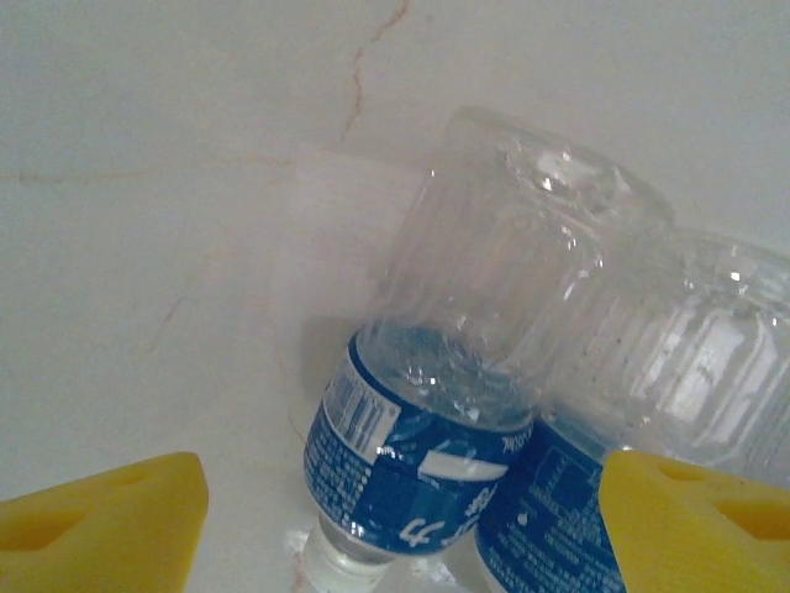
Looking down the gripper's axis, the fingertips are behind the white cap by 0.034m.
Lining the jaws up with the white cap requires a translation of 0.022m to the left and 0.079m down.
